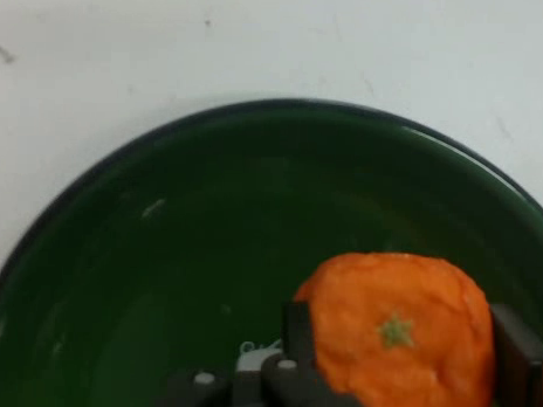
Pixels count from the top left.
### What depth would a depth sensor at the camera report for the spot at pixel (138,109) (millimeters)? Just the number.
290

### If you measured from the camera, would the tangerine located at (403,344) or the green plate located at (141,282) be closer?
tangerine

### Compute the norm of the vector from the spot at pixel (259,87) to the green plate located at (141,282). Answer in millimeters. Just the number.
93

### So how far is the spot at pixel (289,284) from the tangerine located at (403,344) (millimeters)? Just the number.
111

